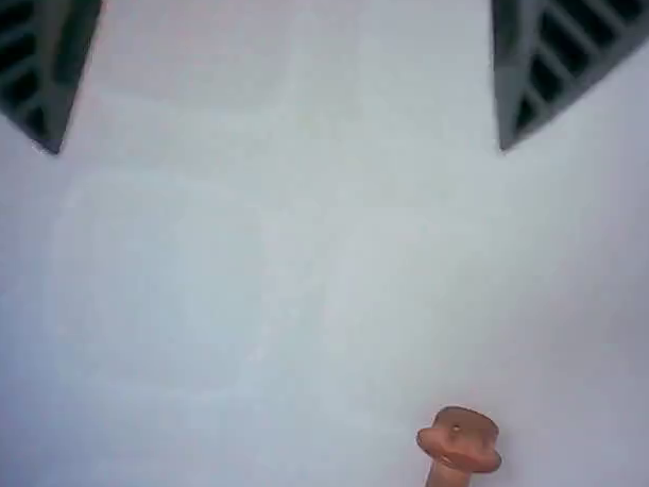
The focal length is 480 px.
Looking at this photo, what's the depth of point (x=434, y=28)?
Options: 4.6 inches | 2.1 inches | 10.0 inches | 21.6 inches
10.0 inches
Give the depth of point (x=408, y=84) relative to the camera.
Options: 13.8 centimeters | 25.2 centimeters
25.2 centimeters
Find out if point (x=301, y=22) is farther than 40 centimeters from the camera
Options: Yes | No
No
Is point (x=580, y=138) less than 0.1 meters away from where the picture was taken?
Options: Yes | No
No
